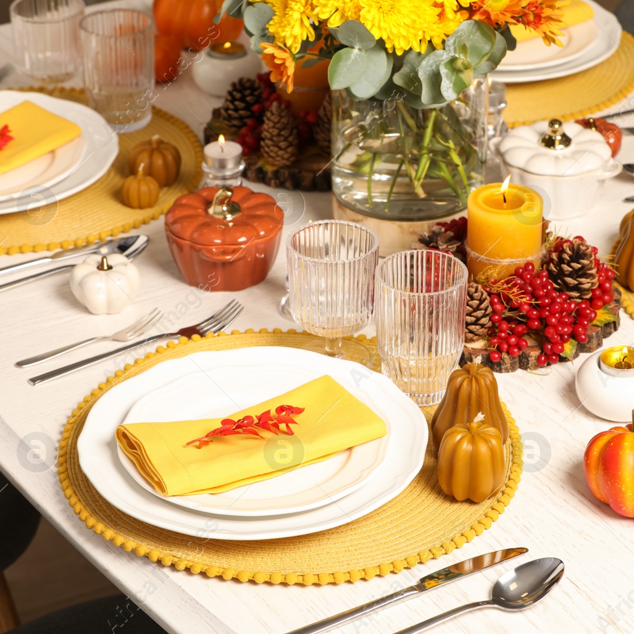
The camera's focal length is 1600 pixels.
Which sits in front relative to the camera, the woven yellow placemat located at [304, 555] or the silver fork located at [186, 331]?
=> The woven yellow placemat is nearer the lens.
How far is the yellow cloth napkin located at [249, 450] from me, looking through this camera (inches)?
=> Approximately 48.6 inches.
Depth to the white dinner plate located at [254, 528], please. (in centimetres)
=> Around 118.6 centimetres.
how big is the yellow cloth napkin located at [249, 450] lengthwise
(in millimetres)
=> 192 millimetres, roughly.
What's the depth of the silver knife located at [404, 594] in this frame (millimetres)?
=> About 1160 millimetres.
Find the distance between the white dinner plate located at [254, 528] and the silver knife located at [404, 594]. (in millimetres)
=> They're about 123 millimetres apart.
